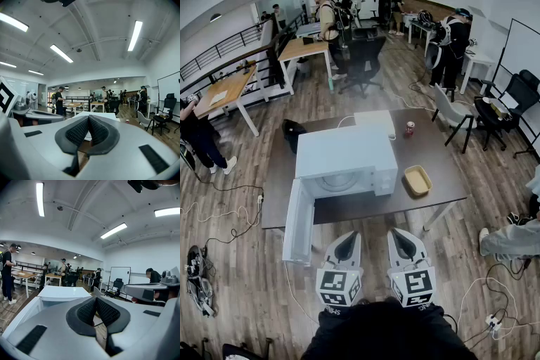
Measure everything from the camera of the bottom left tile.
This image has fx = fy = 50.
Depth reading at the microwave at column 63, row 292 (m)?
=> 0.44
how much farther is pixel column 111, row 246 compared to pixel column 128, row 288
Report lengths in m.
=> 3.21
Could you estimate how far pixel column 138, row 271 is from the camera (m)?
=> 1.90
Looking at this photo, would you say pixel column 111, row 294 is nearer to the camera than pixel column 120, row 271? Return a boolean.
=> true
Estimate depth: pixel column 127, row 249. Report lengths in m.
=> 2.51
